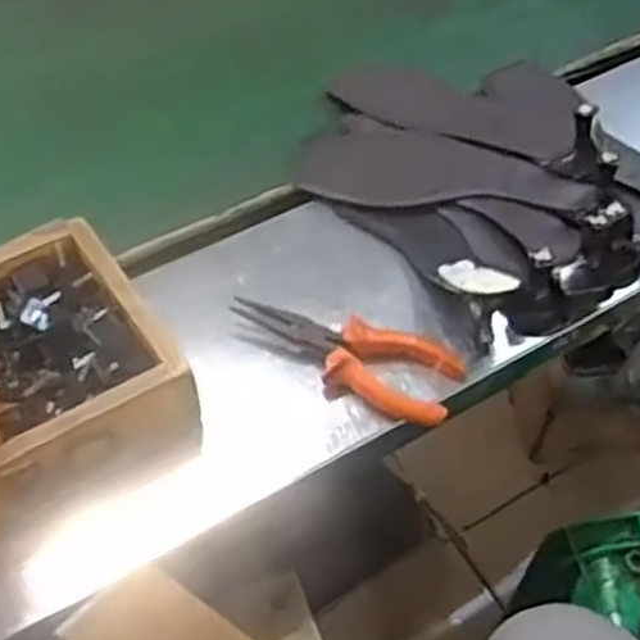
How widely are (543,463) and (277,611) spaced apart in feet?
3.000

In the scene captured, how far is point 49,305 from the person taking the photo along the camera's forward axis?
1.914 feet

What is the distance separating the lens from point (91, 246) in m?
0.592

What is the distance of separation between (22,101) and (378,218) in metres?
0.327

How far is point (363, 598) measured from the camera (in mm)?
1256

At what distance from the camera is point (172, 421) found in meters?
0.554

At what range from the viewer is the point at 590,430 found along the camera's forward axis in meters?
1.366

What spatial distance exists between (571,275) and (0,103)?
1.601 ft

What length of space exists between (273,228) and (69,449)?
0.231m

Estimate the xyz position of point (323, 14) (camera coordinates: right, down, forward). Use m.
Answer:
(0.005, -0.277, 0.847)

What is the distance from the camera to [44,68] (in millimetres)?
791

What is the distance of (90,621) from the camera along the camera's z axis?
1.550ft

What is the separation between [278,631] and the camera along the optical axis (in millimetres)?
630

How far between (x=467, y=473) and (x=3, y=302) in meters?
1.266

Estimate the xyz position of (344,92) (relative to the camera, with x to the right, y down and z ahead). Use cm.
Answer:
(2.1, -18.6, 76.0)

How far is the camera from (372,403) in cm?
58.5

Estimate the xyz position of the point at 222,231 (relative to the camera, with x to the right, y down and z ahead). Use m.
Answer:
(-0.073, -0.066, 0.701)
